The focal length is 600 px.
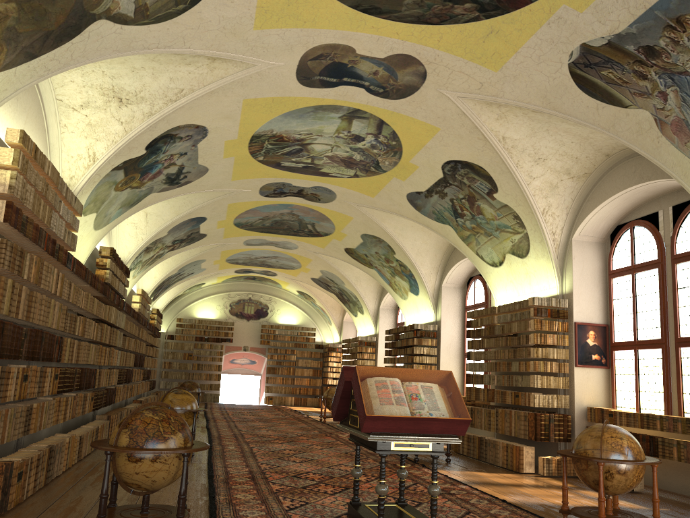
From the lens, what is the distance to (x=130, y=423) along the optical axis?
6444mm

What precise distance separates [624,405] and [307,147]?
9.47m

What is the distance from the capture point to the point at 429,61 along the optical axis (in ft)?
34.8

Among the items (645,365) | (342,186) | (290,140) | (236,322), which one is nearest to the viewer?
(645,365)

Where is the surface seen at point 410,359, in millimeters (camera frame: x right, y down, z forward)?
(2323, 3140, 21126)

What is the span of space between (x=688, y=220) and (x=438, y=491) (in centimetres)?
812

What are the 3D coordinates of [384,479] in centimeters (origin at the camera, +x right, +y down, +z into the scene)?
(45, 237, 681)

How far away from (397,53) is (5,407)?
839 centimetres

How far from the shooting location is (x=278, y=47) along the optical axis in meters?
10.2

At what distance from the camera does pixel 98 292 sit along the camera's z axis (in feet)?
46.9

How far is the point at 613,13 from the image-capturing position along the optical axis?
830 cm

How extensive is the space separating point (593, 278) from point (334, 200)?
8.49m

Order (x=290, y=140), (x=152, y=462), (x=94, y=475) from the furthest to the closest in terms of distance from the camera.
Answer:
(x=290, y=140) → (x=94, y=475) → (x=152, y=462)

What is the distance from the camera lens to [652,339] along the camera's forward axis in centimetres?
1220

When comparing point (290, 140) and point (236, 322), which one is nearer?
point (290, 140)

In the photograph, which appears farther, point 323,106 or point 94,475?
point 323,106

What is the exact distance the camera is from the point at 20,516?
7.12 metres

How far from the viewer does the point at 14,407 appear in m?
8.58

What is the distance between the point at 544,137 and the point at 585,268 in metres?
3.44

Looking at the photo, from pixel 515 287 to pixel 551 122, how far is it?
545 cm

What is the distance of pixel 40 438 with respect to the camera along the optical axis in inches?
480

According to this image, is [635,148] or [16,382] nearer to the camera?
[16,382]

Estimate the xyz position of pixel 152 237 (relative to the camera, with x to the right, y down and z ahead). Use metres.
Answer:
(-6.16, -1.08, 19.14)
